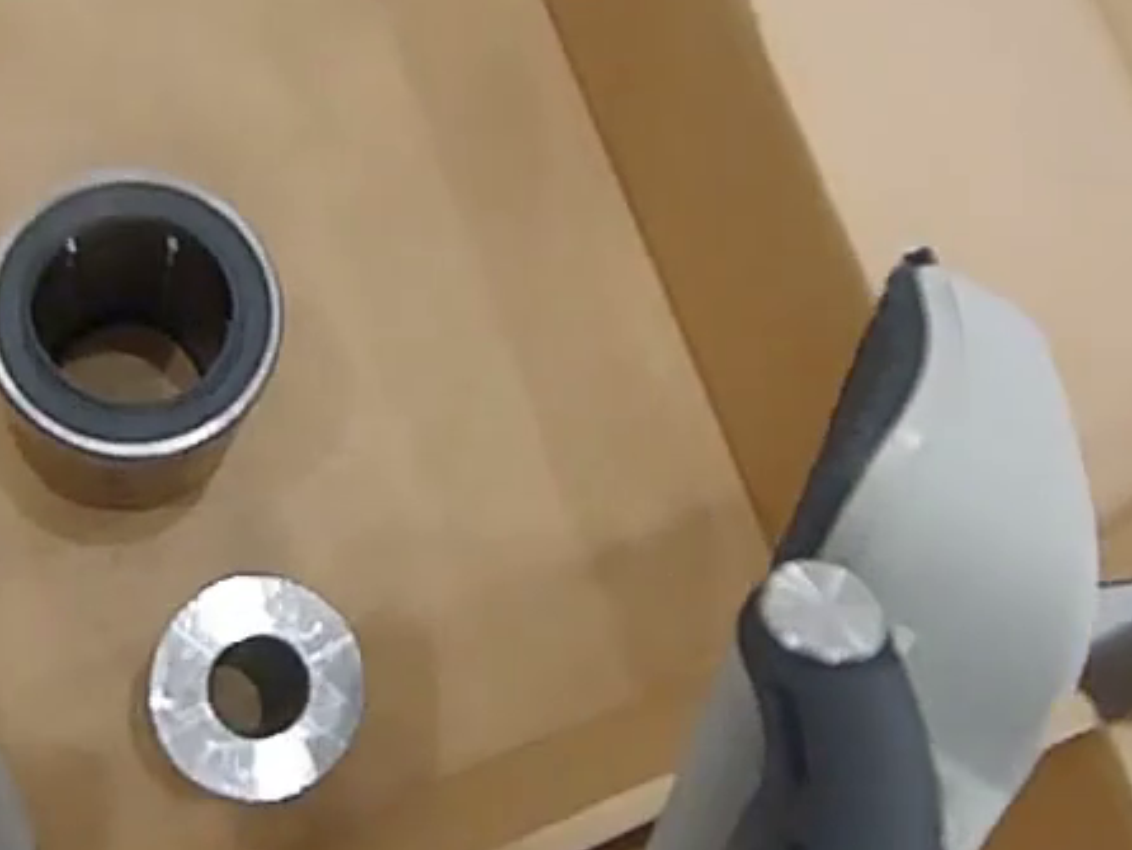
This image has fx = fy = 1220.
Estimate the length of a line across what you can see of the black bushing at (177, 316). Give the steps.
Real size ≈ 4.9 cm
Endpoints: (3, 396), (274, 273)
Apparent size = √((274 − 3)² + (396 − 273)²) = 298 px
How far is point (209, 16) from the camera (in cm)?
30.0
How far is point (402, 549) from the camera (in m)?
0.275
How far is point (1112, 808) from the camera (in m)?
0.230
